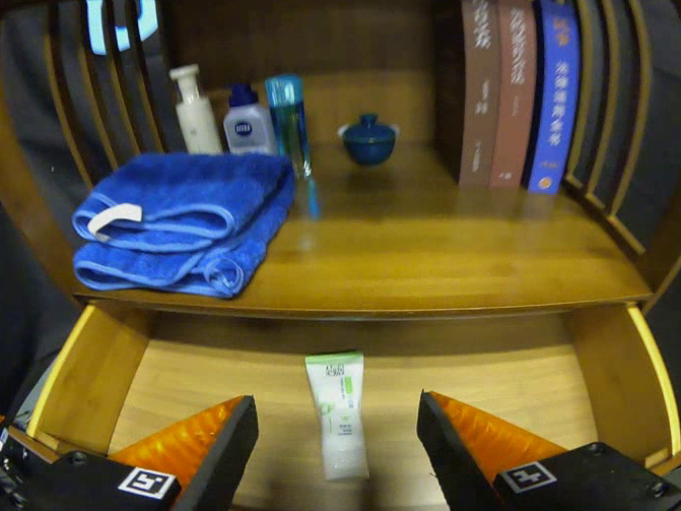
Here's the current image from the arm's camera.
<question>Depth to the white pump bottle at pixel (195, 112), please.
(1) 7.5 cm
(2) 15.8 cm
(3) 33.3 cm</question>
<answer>3</answer>
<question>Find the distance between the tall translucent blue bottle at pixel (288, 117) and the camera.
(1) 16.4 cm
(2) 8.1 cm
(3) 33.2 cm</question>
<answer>3</answer>
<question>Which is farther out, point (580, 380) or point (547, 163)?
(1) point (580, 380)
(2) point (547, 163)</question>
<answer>2</answer>
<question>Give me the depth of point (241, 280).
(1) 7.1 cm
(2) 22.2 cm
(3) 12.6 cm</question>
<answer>2</answer>
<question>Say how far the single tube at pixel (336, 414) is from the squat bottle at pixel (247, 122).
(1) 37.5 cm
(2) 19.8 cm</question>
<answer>1</answer>
